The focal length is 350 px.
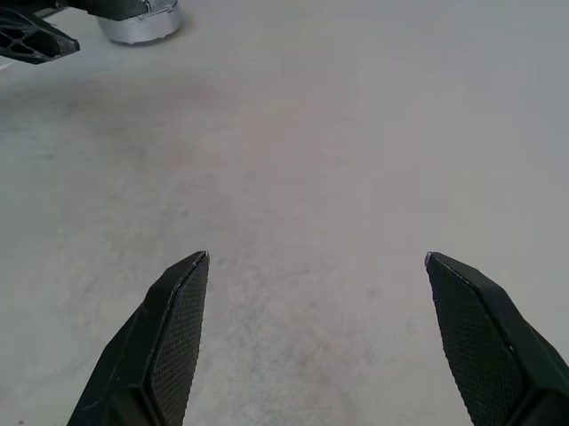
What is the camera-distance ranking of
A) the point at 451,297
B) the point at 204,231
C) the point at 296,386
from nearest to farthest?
the point at 451,297 → the point at 296,386 → the point at 204,231

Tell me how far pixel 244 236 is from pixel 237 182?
0.150 ft

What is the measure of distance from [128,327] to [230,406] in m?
0.10

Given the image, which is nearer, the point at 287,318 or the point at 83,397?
the point at 83,397

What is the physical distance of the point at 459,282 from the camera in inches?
3.36

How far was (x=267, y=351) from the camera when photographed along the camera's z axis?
0.17 meters

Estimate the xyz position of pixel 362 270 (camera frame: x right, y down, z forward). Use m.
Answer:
(0.045, 0.031, 0.188)

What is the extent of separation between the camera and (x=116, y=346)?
0.07 m

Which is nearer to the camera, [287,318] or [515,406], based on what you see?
[515,406]

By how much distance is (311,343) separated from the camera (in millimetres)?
167

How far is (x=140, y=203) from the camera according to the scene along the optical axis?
0.766ft

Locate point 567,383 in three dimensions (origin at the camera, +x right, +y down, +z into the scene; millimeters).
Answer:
(50, 30, 60)

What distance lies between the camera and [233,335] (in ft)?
0.57

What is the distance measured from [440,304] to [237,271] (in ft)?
0.40

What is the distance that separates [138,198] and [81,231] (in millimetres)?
41

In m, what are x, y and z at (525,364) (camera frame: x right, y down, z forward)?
(0.045, 0.028, 0.063)

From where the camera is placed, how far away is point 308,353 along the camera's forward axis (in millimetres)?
164

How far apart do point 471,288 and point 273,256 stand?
13.0cm

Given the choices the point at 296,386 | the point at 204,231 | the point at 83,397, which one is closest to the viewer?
the point at 83,397

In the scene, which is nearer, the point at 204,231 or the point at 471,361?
the point at 471,361

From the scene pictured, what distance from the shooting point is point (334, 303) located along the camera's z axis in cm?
17.8

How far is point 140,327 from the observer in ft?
0.23
